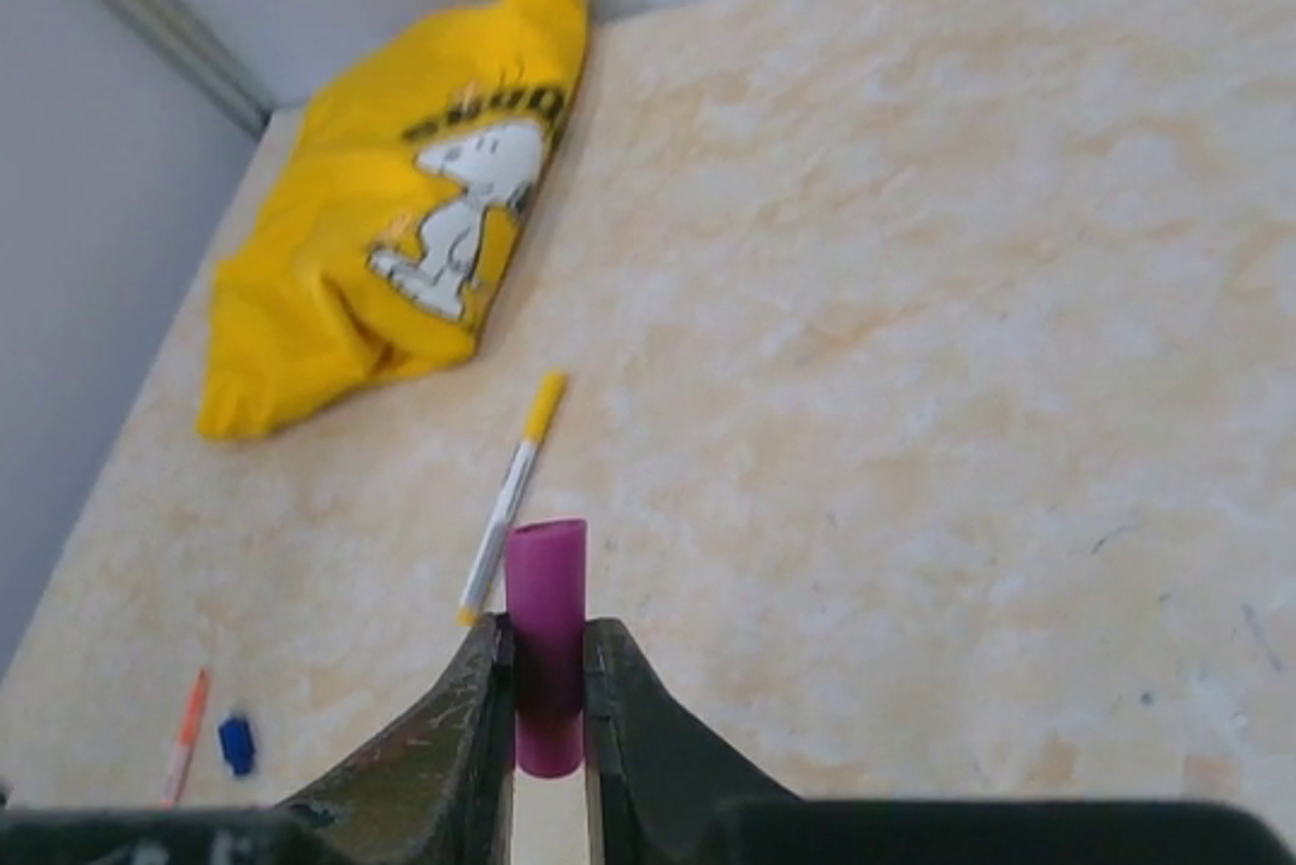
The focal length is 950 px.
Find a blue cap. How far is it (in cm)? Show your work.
Pixel: (237, 745)
Opposite edges: (230, 717), (245, 775)
Apparent span = √((245 − 230)² + (775 − 717)²) = 60 px
Actual span ≈ 3.3 cm
Depth = focal length × actual span ÷ apparent span = 950 × 3.3 ÷ 60 = 52.2 cm
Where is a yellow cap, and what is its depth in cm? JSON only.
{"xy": [552, 384], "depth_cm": 49.7}
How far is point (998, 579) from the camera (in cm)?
34.9
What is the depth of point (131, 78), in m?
0.783
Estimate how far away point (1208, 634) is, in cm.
30.6
